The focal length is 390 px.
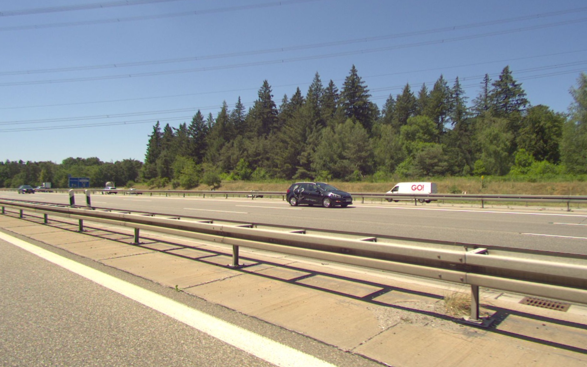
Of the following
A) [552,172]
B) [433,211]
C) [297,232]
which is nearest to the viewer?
[297,232]

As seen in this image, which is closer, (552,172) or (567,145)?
(567,145)

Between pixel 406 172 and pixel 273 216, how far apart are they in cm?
6156

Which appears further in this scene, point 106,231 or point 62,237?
point 106,231

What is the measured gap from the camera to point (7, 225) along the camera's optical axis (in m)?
14.7

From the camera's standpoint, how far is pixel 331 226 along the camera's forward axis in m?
12.9

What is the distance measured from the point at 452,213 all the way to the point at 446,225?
16.4 ft

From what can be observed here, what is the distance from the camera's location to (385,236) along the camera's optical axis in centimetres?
1015

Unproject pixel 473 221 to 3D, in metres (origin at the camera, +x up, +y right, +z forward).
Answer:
(-1.32, 6.37, 13.67)

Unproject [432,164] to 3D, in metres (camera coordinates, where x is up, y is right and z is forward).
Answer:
(3.36, 25.82, 71.55)

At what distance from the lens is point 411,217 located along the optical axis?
15.8m

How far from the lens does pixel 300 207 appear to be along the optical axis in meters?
22.9

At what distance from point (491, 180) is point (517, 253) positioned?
5416 cm

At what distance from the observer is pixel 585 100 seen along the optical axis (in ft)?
177

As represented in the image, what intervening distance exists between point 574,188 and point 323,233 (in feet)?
158

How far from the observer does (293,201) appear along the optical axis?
24251 mm

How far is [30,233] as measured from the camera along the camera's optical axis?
11794 mm

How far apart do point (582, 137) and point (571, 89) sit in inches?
277

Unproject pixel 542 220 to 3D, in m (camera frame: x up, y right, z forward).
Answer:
(-1.29, 9.10, 14.11)

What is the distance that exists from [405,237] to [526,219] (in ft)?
23.6

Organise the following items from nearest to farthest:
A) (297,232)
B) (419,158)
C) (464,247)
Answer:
1. (464,247)
2. (297,232)
3. (419,158)

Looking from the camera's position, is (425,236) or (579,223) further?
(579,223)

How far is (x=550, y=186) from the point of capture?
160ft
